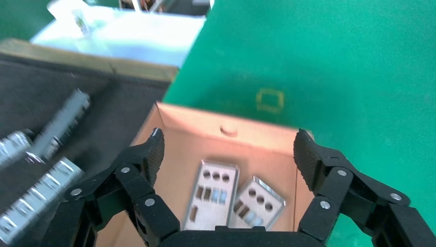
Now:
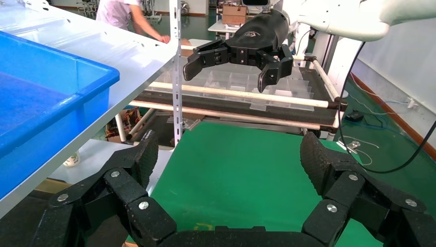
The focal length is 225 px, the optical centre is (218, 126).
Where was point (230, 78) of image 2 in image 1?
out of view
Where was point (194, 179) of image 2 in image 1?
[248, 36]
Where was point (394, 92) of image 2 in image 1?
out of view
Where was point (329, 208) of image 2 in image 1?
on the gripper
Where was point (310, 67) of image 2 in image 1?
out of view
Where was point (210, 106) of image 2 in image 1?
out of view
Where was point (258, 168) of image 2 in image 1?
[345, 21]
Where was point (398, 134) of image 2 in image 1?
out of view
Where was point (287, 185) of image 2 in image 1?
[394, 42]
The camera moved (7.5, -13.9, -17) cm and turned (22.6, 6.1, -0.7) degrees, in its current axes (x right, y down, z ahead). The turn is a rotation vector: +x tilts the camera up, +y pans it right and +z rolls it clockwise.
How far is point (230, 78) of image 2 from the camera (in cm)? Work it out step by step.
In image 1: out of view, so can't triangulate
Estimated depth ≈ 115.6 cm
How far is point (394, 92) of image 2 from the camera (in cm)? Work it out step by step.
In image 1: out of view, so can't triangulate
Estimated depth ≈ 268.4 cm
